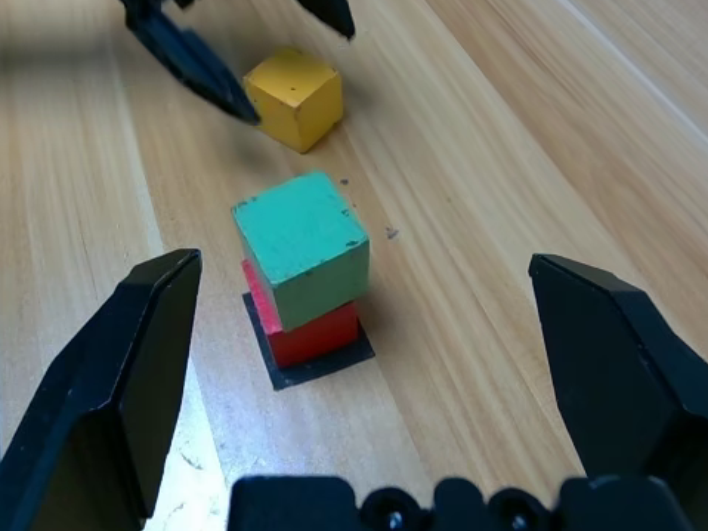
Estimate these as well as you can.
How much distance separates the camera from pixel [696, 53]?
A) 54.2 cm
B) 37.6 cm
B
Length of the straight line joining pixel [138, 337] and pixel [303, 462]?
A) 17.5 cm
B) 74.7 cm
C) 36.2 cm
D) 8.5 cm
A
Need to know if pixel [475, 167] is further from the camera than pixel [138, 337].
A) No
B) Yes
B
